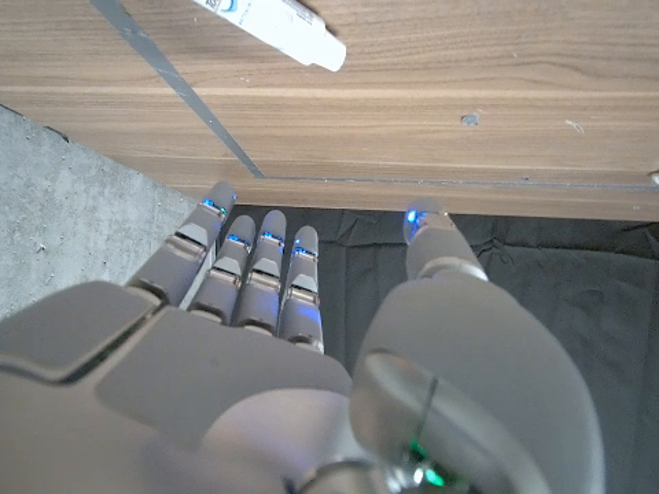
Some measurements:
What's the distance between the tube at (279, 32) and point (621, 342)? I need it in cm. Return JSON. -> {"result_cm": 109.1}
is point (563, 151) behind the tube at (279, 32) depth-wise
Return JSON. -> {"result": true}
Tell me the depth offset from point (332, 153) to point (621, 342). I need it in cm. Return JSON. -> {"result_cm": 43.5}
